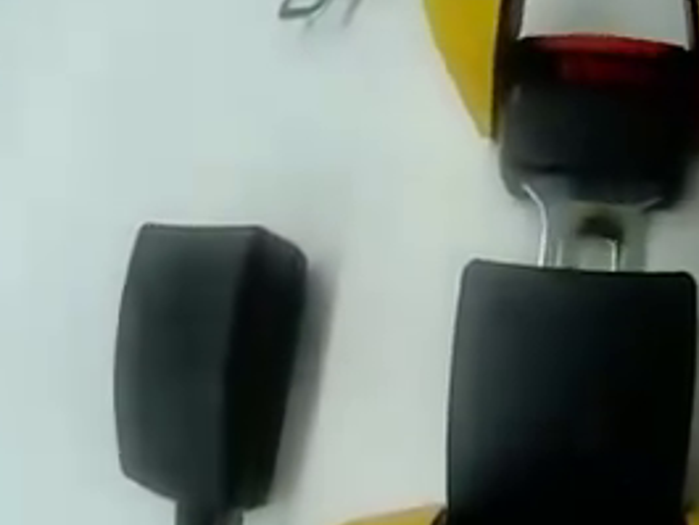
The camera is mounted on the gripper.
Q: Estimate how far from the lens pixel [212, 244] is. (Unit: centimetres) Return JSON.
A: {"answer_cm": 14.7}
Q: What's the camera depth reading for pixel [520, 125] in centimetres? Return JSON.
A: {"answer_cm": 13.4}
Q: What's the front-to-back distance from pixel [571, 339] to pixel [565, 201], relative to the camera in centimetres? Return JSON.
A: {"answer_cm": 3.0}
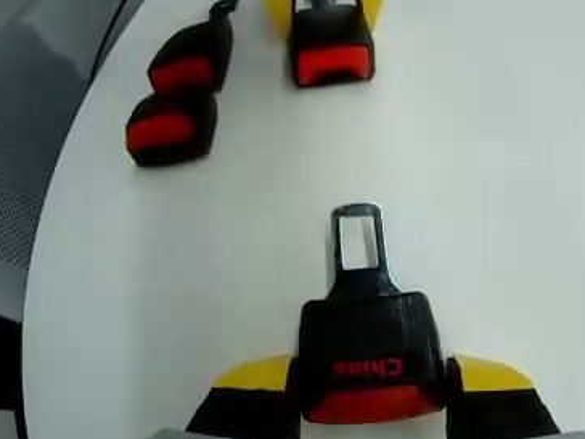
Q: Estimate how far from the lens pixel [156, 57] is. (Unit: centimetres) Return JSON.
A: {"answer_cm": 20.6}
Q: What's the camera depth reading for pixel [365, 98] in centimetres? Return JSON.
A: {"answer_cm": 20.1}
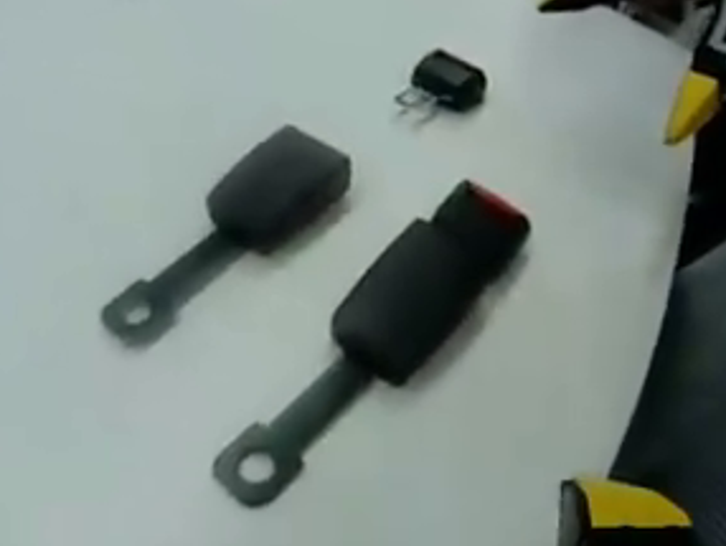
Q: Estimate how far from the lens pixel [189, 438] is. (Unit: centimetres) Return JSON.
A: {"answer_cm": 20.7}
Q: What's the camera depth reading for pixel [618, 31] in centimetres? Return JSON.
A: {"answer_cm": 60.1}
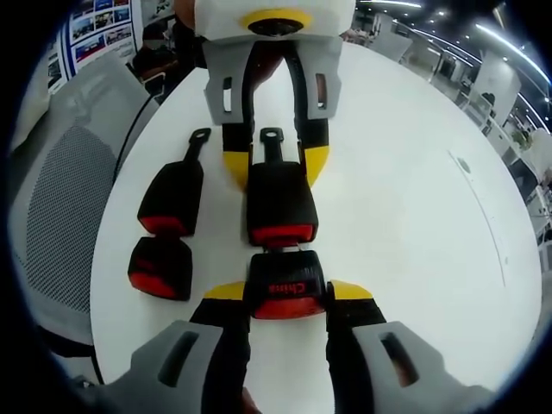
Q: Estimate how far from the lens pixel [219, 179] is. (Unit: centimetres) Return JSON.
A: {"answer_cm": 18.2}
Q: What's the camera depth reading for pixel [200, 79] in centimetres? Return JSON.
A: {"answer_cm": 34.4}
